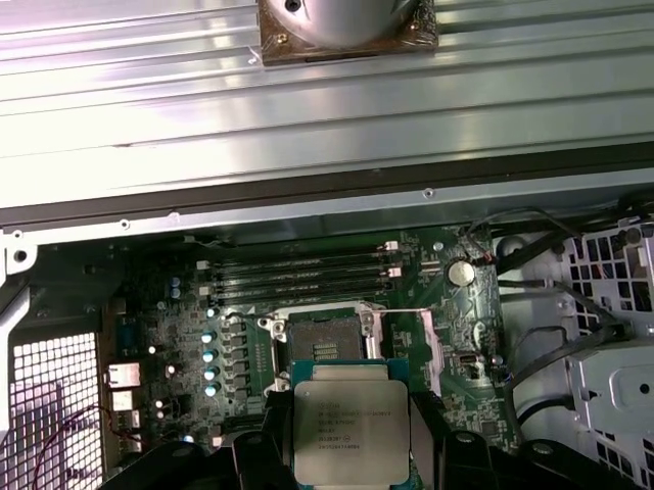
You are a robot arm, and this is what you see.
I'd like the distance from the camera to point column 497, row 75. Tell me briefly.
The depth is 14.2 inches.
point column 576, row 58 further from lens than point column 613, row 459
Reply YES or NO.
YES.
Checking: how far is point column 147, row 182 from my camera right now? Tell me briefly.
About 14.2 inches from the camera.
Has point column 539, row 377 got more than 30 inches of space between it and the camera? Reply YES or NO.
NO.
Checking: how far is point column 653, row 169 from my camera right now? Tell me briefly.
7.1 inches.
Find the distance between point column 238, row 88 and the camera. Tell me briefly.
Maybe 14.5 inches.
